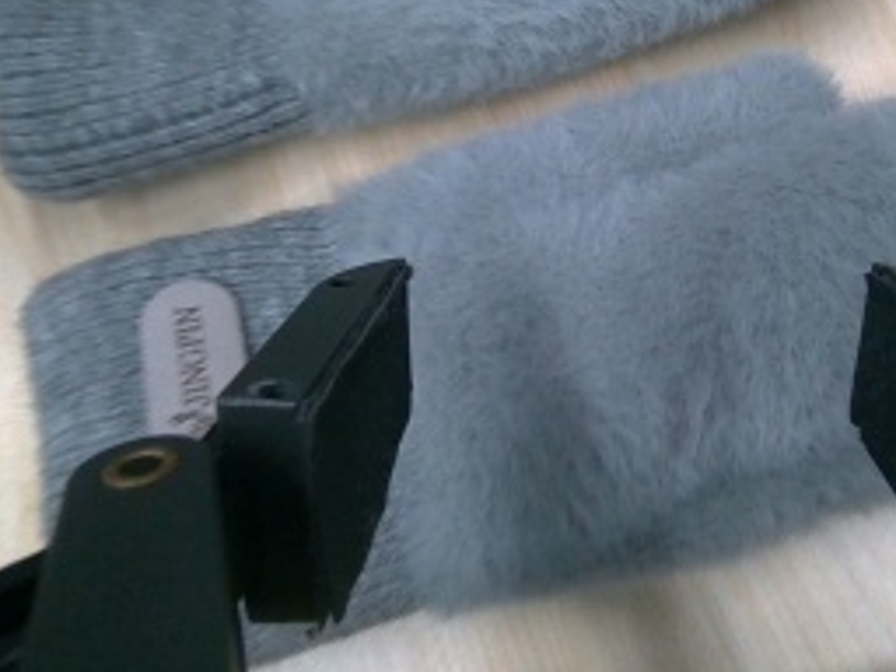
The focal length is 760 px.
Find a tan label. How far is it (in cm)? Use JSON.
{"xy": [190, 337], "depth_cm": 13.5}
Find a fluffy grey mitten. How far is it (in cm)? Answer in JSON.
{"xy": [638, 239], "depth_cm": 14.4}
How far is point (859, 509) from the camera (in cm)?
16.1
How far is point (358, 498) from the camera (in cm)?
7.8
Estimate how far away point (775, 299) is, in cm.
14.0
